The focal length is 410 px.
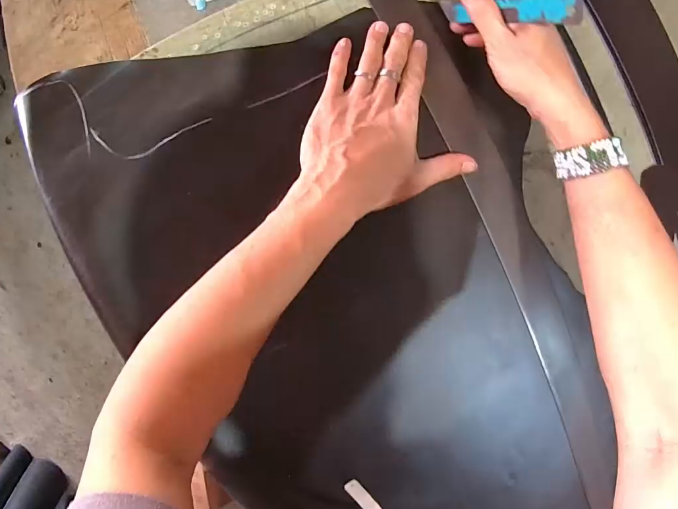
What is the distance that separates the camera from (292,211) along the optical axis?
0.959ft

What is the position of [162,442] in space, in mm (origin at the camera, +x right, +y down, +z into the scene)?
(-112, 113, 213)

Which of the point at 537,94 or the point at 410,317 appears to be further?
the point at 410,317

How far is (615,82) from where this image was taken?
38.5cm

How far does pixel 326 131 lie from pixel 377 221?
9.3 centimetres

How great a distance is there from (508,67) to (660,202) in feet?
3.106

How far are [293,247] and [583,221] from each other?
201mm

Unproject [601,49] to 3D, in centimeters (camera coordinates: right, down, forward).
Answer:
(31.7, -26.3, 37.9)

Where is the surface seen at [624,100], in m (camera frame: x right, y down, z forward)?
(0.350, -0.199, 0.387)

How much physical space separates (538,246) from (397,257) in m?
0.152

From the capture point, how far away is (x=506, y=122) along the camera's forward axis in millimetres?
367

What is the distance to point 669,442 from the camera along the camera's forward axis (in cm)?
16.2

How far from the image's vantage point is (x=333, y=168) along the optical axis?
304 mm

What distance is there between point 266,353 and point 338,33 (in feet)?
0.992

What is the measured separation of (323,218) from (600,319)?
8.20 inches

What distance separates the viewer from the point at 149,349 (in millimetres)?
235

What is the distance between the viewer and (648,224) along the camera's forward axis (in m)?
0.198

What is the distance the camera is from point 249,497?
373 millimetres

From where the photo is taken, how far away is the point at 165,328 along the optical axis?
244 millimetres
